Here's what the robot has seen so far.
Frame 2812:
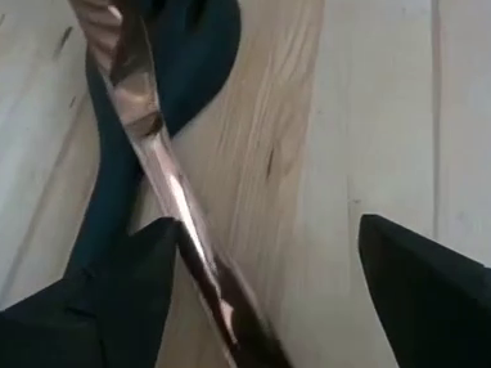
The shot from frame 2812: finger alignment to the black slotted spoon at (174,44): 31mm to the left and 45mm up
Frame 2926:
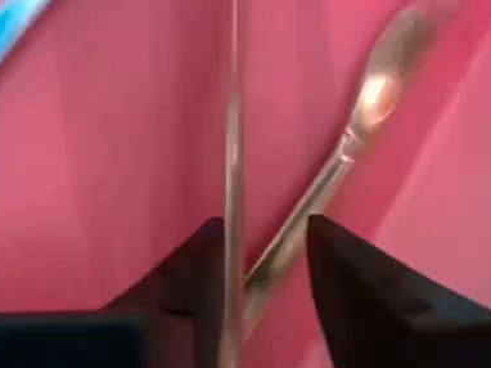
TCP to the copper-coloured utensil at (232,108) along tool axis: 57mm
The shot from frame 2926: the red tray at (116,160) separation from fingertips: 66mm
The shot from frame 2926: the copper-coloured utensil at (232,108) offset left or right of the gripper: 11mm to the left
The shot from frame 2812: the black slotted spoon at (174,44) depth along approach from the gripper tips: 53mm
